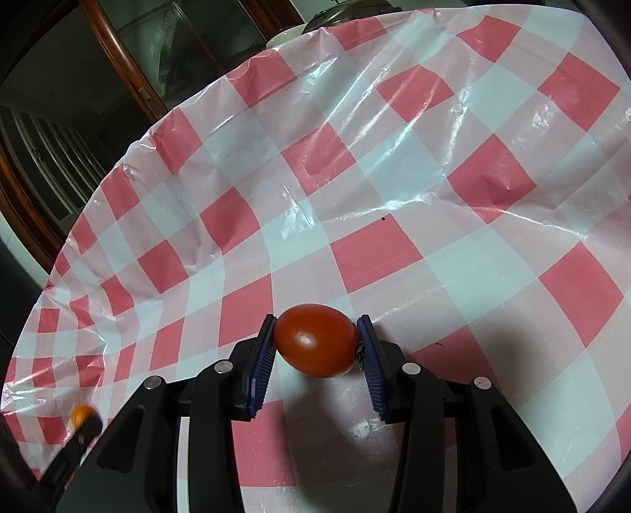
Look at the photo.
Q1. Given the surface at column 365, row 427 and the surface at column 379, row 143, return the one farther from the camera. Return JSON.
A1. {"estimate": "surface at column 379, row 143"}

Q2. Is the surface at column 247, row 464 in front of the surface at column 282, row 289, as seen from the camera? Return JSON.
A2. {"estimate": true}

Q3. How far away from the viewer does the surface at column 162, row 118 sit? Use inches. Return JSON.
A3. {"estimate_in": 7.3}

